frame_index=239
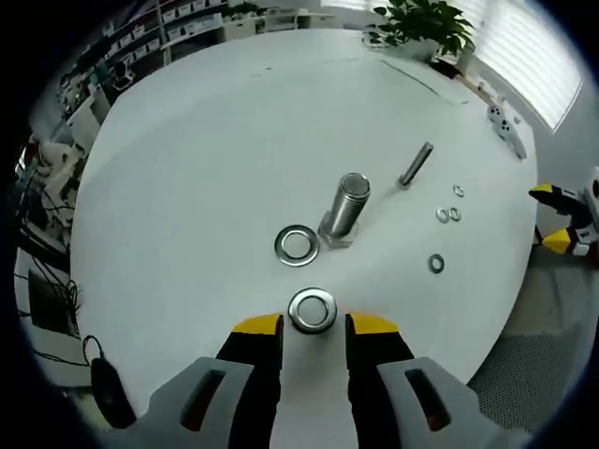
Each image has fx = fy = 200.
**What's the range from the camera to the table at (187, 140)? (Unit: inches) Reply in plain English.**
The table at (187, 140) is at a depth of 8.6 inches.

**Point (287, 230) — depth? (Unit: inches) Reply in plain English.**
Point (287, 230) sits 6.7 inches from the camera.

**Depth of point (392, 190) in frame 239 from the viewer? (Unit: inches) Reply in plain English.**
Point (392, 190) in frame 239 lies at roughly 7.6 inches from the camera.

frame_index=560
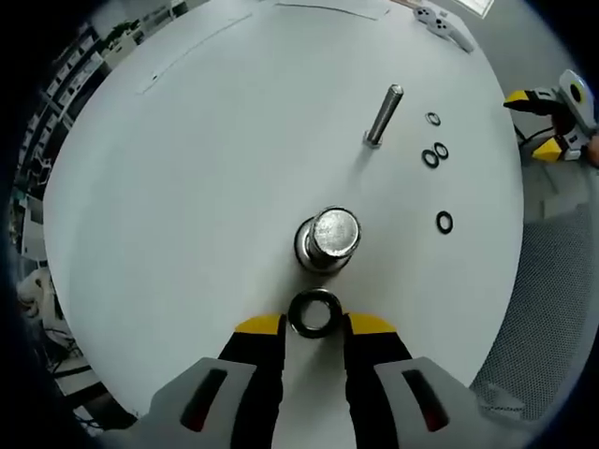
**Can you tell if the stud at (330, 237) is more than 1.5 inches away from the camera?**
Yes.

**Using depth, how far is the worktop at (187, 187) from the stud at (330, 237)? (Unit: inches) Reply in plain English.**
The Euclidean distance from the worktop at (187, 187) to the stud at (330, 237) measures 5.5 inches.

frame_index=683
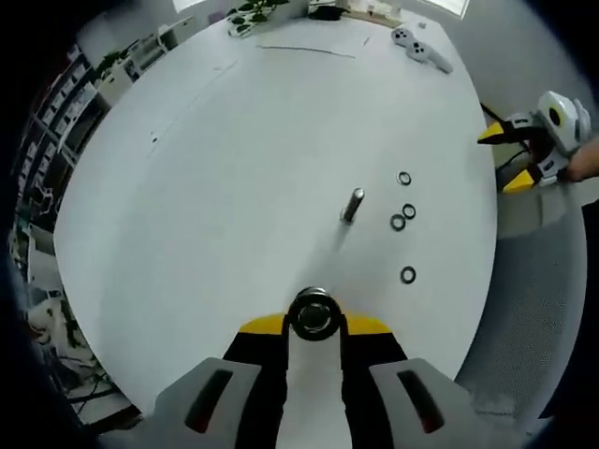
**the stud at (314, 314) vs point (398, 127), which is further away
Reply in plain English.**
Looking at the stud at (314, 314) and point (398, 127), the one further back is point (398, 127).

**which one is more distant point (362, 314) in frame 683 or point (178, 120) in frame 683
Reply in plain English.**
Checking point (362, 314) in frame 683 against point (178, 120) in frame 683, the farther from the camera turns out to be point (178, 120) in frame 683.

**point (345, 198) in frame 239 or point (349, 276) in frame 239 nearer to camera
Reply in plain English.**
Comparing how far point (345, 198) in frame 239 and point (349, 276) in frame 239 are from the camera, the nearer is point (345, 198) in frame 239.

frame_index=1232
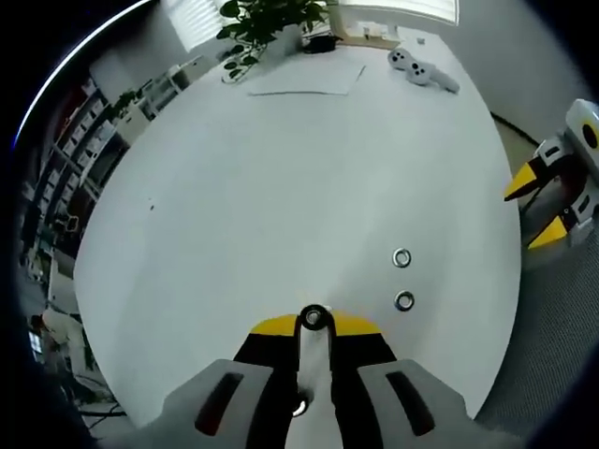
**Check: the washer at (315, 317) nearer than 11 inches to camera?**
Yes.

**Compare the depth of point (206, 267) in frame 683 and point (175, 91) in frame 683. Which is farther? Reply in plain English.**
Of point (206, 267) in frame 683 and point (175, 91) in frame 683, the one sitting further away is point (175, 91) in frame 683.

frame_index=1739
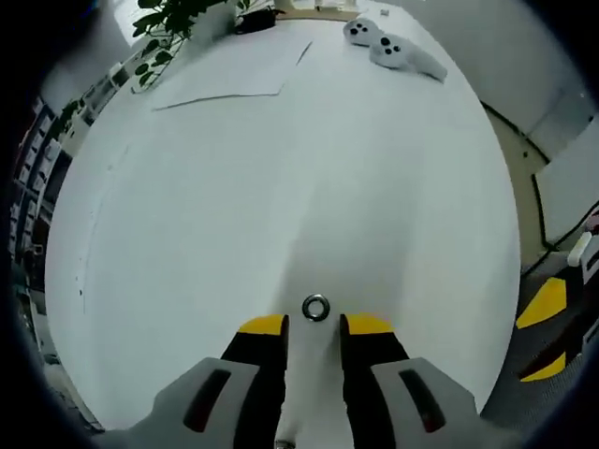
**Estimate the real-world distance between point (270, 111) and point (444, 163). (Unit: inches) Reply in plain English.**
In the real scene, point (270, 111) and point (444, 163) are separated by 7.6 inches, point to point.

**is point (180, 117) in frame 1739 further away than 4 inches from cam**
Yes.

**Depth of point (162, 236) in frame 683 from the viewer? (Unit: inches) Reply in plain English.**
Point (162, 236) in frame 683 is at a depth of 8.4 inches.

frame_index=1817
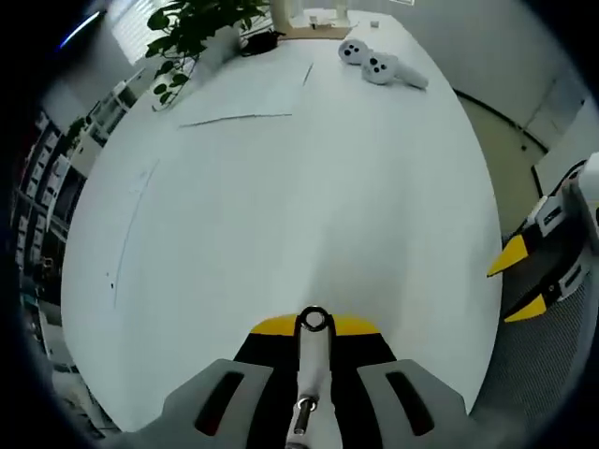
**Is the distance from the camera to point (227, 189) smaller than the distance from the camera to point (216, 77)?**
Yes.

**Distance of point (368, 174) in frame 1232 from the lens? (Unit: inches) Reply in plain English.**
Seen from the camera, point (368, 174) in frame 1232 lies at a depth of 9.0 inches.

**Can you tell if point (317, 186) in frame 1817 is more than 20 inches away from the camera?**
No.

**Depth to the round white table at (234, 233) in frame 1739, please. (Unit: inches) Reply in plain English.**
From the lens, the round white table at (234, 233) in frame 1739 is about 5.9 inches away.

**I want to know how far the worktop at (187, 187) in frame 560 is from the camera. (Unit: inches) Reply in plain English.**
From the lens, the worktop at (187, 187) in frame 560 is about 5.7 inches away.

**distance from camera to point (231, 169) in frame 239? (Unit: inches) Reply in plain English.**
Seen from the camera, point (231, 169) in frame 239 lies at a depth of 7.7 inches.

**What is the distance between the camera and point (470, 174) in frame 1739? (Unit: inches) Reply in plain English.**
The camera is separated from point (470, 174) in frame 1739 by 6.1 inches.

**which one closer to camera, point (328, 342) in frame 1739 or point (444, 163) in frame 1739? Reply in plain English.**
In the depth comparison of point (328, 342) in frame 1739 and point (444, 163) in frame 1739, the closer one is point (328, 342) in frame 1739.

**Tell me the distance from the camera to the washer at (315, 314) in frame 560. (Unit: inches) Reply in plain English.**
From the look of it, the washer at (315, 314) in frame 560 is 5.0 inches from the camera.

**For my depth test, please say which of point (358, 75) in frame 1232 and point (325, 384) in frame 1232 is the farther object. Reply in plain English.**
Looking at point (358, 75) in frame 1232 and point (325, 384) in frame 1232, the one further back is point (358, 75) in frame 1232.

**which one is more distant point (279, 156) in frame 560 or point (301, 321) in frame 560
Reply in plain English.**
Ranking point (279, 156) in frame 560 and point (301, 321) in frame 560 by depth, the farther comes out as point (279, 156) in frame 560.

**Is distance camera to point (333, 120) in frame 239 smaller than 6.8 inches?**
No.

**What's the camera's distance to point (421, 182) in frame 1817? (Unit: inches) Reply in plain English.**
The distance from the camera to point (421, 182) in frame 1817 is 8.3 inches.

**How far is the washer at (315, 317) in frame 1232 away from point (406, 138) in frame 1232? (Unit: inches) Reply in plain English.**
In the real scene, the washer at (315, 317) in frame 1232 and point (406, 138) in frame 1232 are separated by 10.4 inches, point to point.

